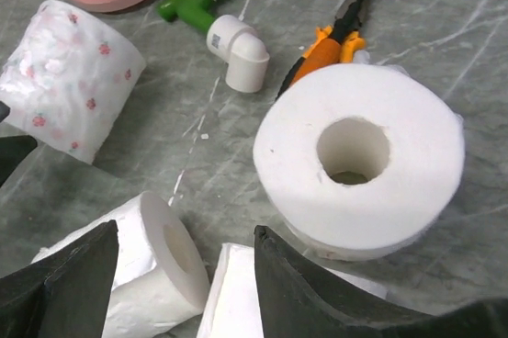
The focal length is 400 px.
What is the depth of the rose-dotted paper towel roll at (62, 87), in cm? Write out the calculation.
Actual size ≈ 10.9 cm
Endpoints: (36, 137), (99, 20)
Size in pixels = √((99 - 36)² + (137 - 20)²) = 133 px
Distance = focal length × actual size / size in pixels = 400 × 10.9 / 133 = 32.8 cm
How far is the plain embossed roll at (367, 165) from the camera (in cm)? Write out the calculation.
Actual size ≈ 10.8 cm
Endpoints: (290, 88), (428, 226)
Size in pixels = √((428 - 290)² + (226 - 88)²) = 195 px
Distance = focal length × actual size / size in pixels = 400 × 10.8 / 195 = 22.2 cm
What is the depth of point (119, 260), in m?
0.27
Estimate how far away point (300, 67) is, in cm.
33.8
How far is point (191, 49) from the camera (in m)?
0.41
